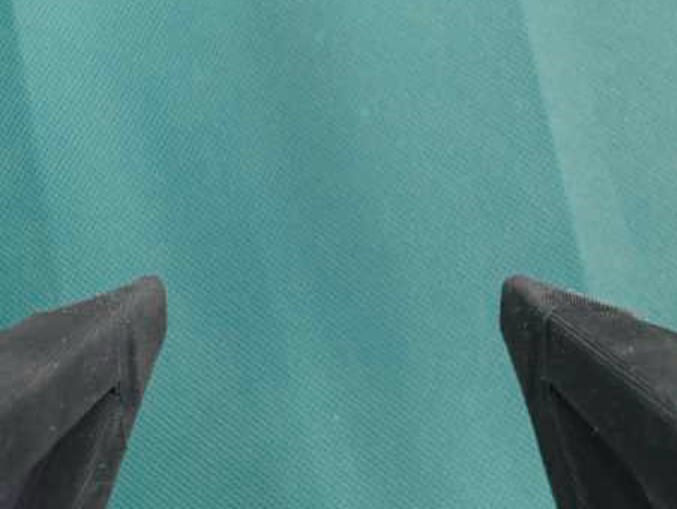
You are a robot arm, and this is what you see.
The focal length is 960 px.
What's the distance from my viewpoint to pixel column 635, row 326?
Roughly 131mm.
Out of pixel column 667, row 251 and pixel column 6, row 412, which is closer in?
Pixel column 6, row 412 is closer.
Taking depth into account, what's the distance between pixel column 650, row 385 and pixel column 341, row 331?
About 130mm apart.
